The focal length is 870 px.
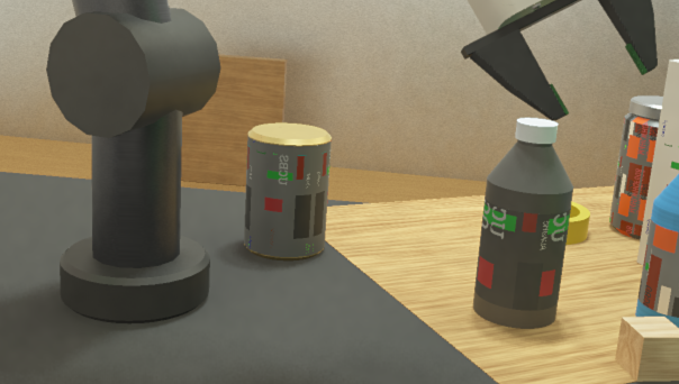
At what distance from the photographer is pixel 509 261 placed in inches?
25.68

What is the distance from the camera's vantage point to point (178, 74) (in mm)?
604

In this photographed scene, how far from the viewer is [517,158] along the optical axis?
64.7 centimetres

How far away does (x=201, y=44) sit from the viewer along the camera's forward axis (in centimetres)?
63.5

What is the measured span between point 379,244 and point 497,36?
0.35 m

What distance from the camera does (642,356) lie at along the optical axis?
58.8cm

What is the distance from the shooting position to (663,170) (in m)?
0.79

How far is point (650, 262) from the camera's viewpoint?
2.217ft

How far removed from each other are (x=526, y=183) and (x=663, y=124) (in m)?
0.22

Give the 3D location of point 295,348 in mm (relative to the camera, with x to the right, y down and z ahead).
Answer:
(-31, 109, 609)

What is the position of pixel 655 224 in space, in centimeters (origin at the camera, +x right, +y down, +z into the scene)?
(24.2, 2.4, 66.8)

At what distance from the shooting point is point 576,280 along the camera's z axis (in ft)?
2.52

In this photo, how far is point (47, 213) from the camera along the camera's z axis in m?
0.85

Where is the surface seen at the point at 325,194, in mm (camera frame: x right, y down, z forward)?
(-12, 2, 775)
